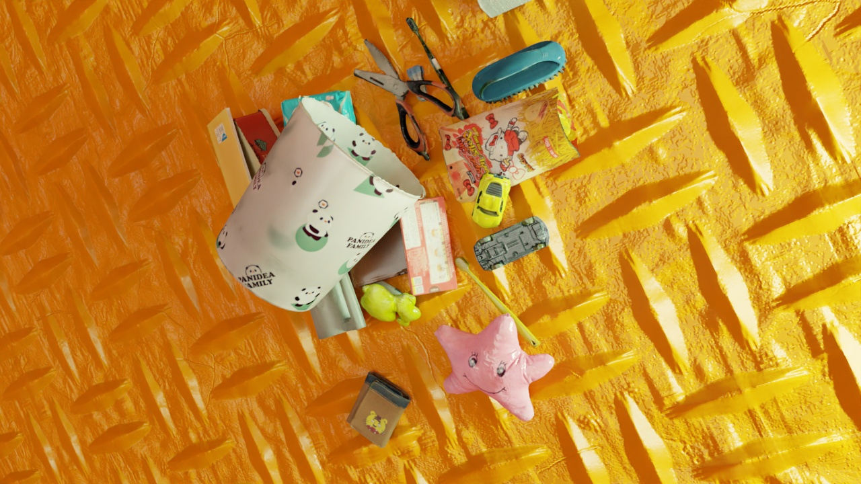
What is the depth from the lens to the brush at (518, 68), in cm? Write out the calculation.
Edge pixels: (473, 93), (564, 51)
Actual size across the view ≈ 14.5 cm
Size in pixels = √((564 - 473)² + (93 - 51)²) = 100 px
Focal length ≈ 620 px
Distance from the camera = focal length · actual size / size in pixels = 620 · 14.5 / 100 = 89.9 cm
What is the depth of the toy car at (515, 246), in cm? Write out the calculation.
Edge pixels: (476, 259), (547, 228)
Actual size across the view ≈ 12.0 cm
Size in pixels = √((547 - 476)² + (259 - 228)²) = 77 px
Distance from the camera = focal length · actual size / size in pixels = 620 · 12.0 / 77 = 96.6 cm
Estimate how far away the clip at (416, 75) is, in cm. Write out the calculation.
Edge pixels: (410, 67), (425, 101)
Actual size across the view ≈ 5.9 cm
Size in pixels = √((425 - 410)² + (101 - 67)²) = 37 px
Distance from the camera = focal length · actual size / size in pixels = 620 · 5.9 / 37 = 98.9 cm
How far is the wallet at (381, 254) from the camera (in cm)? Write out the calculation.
Edge pixels: (402, 235), (353, 285)
Actual size across the view ≈ 11.8 cm
Size in pixels = √((402 - 353)² + (285 - 235)²) = 70 px
Distance from the camera = focal length · actual size / size in pixels = 620 · 11.8 / 70 = 104.5 cm
